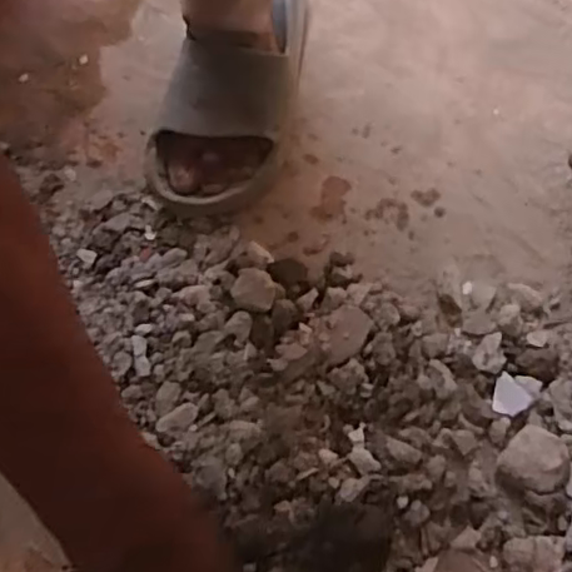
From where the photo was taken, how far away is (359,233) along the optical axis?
2.099 feet

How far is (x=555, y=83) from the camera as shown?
2.278 ft

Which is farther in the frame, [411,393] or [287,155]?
[287,155]

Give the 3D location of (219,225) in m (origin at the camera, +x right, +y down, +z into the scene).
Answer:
(-0.056, -0.053, 0.638)

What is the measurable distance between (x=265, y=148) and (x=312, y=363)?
18.9 centimetres

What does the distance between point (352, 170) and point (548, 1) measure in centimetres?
29.2

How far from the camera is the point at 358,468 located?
0.57m

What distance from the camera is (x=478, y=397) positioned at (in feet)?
1.95

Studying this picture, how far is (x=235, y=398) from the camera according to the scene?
0.58 m

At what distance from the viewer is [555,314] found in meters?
0.62

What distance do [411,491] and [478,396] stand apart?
91mm

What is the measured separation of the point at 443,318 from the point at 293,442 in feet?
0.52

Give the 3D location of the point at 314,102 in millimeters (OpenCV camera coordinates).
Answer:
(28, -175, 684)

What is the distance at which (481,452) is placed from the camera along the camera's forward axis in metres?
0.58

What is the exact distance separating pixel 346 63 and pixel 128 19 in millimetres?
217

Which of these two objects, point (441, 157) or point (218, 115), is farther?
point (441, 157)

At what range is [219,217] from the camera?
641 millimetres

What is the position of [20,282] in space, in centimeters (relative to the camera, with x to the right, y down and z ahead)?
(-9.3, -0.2, 26.8)

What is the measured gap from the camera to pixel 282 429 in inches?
22.48

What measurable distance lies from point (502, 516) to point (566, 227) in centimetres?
25.0

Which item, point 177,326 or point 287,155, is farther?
point 287,155
